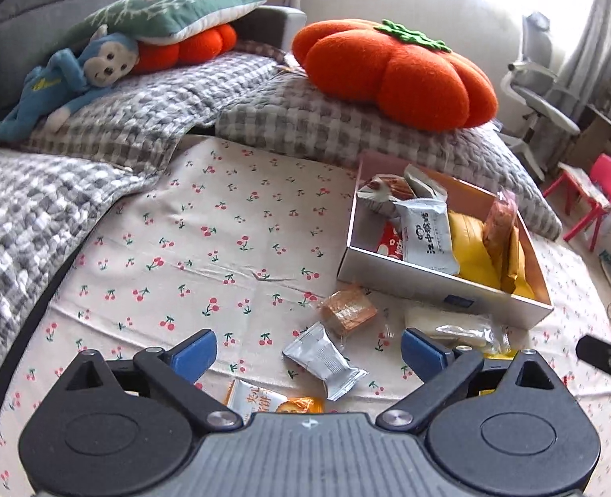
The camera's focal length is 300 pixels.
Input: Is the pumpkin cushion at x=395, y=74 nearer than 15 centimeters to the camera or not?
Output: No.
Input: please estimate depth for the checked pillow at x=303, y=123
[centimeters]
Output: Approx. 38.8 centimeters.
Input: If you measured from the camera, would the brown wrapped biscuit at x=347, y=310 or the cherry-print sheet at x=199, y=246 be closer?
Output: The brown wrapped biscuit.
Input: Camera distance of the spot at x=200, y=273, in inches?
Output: Approx. 10.4 inches.
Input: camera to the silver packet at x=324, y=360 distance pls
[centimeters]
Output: Approx. 21.0 centimeters.
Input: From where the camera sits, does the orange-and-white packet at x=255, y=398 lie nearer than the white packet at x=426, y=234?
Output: Yes.
